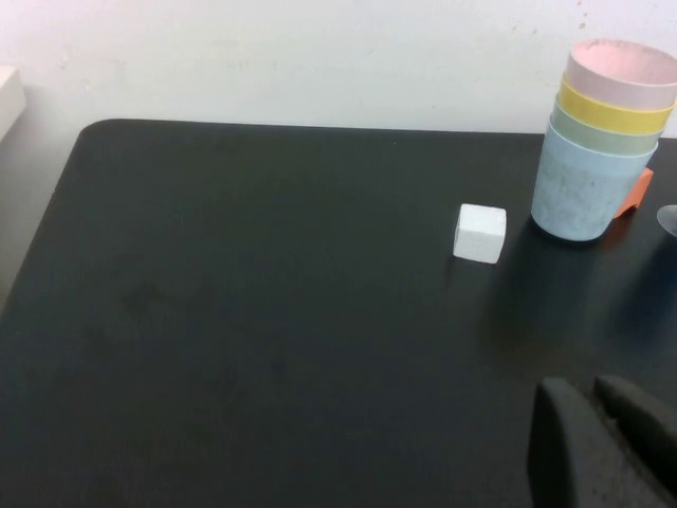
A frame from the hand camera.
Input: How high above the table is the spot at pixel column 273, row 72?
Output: About 5.2 centimeters
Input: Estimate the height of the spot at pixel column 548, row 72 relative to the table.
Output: About 6.3 centimeters
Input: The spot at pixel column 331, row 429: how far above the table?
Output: About 0.0 centimeters
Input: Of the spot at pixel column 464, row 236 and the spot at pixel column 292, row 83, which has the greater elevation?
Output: The spot at pixel column 292, row 83
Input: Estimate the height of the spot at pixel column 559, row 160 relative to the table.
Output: About 6.9 centimeters
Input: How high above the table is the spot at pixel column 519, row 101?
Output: About 3.2 centimeters
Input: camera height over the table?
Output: About 29.6 centimeters
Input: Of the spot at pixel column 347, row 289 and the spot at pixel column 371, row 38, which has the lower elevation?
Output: The spot at pixel column 347, row 289
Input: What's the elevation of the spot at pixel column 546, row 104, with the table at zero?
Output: About 2.9 centimeters
